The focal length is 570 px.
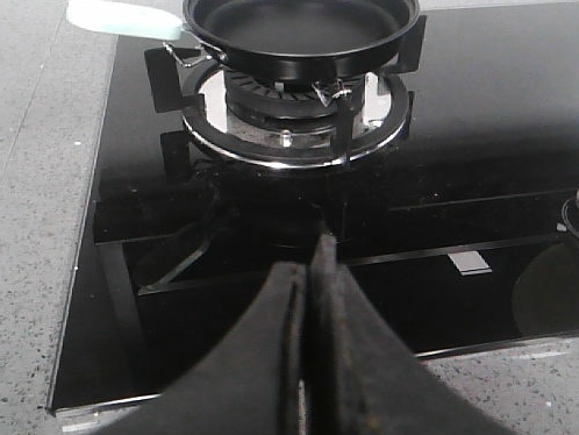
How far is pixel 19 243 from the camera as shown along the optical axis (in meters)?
0.346

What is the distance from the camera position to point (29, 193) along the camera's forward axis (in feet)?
1.247

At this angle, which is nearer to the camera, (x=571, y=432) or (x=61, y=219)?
(x=571, y=432)

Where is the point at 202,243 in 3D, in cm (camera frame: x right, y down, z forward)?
(-5.1, 1.5, 33.9)

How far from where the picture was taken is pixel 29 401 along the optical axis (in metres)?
0.271

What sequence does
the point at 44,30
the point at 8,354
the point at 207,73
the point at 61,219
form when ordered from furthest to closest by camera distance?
the point at 44,30 → the point at 207,73 → the point at 61,219 → the point at 8,354

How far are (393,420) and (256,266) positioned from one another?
0.855 ft

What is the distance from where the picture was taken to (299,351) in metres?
0.099

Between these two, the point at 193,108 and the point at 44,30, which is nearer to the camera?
the point at 193,108

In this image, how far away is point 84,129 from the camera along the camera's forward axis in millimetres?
435

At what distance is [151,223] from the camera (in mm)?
353

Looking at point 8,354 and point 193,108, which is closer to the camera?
point 8,354

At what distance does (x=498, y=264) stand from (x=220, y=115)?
0.223 meters

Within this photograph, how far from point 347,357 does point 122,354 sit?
225mm

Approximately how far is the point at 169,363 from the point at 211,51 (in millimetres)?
195

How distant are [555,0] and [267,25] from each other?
395 millimetres

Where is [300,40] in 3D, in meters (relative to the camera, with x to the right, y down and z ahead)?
(0.008, -0.133, 0.420)

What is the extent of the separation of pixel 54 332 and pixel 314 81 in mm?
200

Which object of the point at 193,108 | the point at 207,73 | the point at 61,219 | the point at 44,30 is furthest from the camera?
the point at 44,30

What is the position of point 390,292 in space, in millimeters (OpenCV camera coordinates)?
(54, 40, 310)

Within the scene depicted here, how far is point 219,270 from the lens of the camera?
1.060 feet

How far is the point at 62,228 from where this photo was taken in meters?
0.355

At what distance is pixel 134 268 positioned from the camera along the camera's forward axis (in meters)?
0.326
